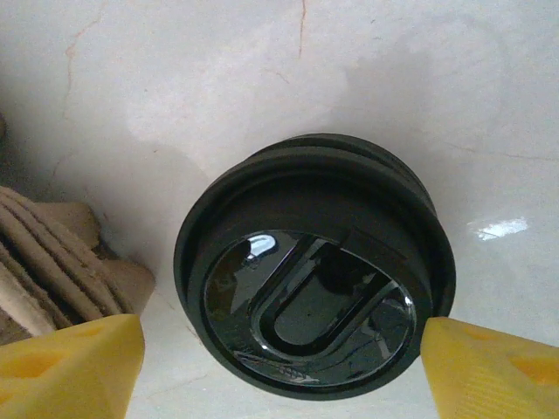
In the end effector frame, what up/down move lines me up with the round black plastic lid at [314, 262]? up: 0.7 in
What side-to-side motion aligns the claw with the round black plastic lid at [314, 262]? right: 0.3 in
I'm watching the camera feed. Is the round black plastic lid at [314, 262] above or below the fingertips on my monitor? above
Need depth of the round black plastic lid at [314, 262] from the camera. 3.6 in
